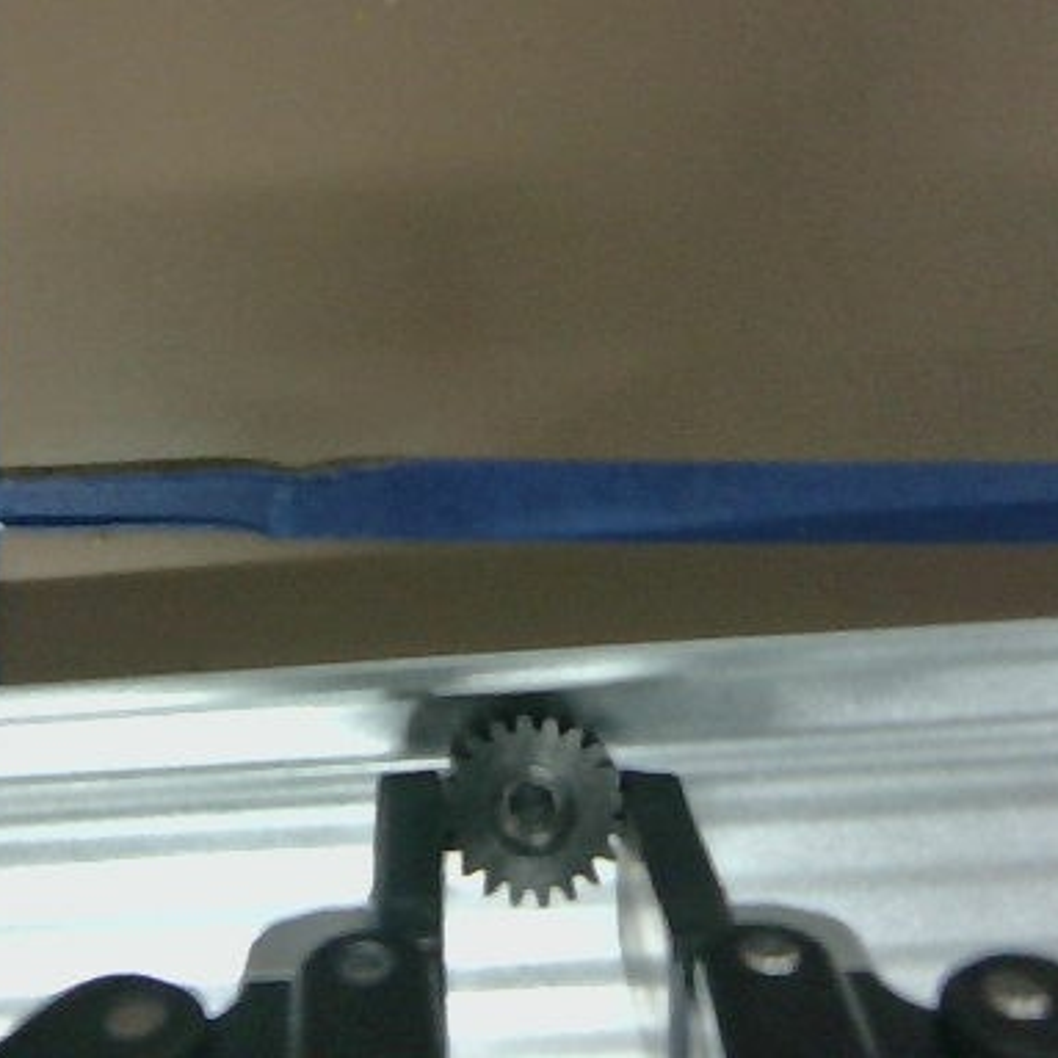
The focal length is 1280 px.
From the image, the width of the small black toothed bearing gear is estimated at 2 cm.
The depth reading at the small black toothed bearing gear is 15 cm.
